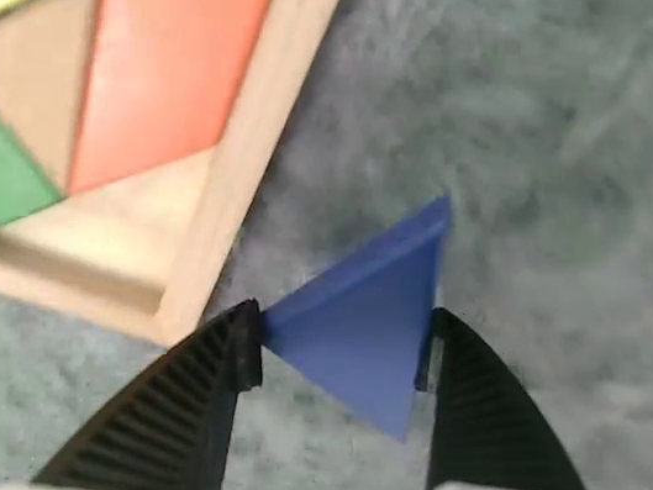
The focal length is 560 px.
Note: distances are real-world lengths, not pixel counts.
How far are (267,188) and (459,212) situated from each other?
0.043 meters

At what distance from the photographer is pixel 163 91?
0.107 meters

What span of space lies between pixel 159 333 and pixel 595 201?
4.24 inches

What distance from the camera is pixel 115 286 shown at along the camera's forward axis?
5.49 inches

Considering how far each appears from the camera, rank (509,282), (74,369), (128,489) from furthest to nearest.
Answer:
(74,369), (509,282), (128,489)

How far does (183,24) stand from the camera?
0.099 m

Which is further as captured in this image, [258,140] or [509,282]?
[509,282]

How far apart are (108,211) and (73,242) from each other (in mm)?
14

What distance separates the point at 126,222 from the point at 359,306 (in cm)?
5.9

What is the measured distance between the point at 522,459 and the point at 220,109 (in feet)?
0.260

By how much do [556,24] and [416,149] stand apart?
0.111 ft

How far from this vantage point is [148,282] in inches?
5.46

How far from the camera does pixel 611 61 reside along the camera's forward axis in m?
0.105

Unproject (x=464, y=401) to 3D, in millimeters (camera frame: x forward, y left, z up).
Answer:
(98, -23, -27)

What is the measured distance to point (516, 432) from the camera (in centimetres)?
9.0

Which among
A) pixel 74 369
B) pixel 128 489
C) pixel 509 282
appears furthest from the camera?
pixel 74 369

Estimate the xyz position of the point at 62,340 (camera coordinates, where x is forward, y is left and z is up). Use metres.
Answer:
(0.159, 0.076, -0.027)

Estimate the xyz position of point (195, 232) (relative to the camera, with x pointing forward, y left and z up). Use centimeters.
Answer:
(13.0, 3.1, 0.3)

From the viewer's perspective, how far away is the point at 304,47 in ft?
0.330

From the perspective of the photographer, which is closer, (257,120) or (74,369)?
(257,120)

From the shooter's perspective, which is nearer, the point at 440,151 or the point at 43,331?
the point at 440,151

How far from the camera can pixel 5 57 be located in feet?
0.341

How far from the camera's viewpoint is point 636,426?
0.544 feet
